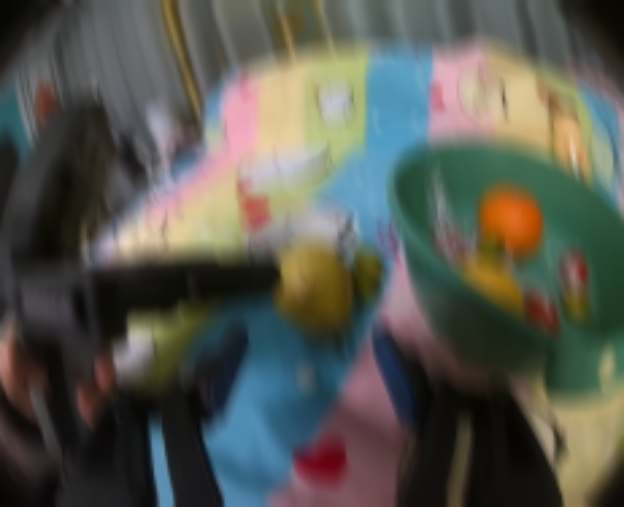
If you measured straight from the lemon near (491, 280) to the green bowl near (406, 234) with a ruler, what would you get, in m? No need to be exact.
0.06
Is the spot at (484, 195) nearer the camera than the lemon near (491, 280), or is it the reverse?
lemon near (491, 280)
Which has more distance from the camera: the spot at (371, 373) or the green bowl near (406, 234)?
spot at (371, 373)
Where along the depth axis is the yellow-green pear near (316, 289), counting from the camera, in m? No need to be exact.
0.13
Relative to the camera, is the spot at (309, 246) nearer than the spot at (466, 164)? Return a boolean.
True
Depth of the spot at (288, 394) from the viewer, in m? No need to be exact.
0.13
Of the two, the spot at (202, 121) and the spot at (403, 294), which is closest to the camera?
spot at (403, 294)
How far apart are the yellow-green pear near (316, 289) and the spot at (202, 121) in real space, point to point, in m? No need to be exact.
0.66
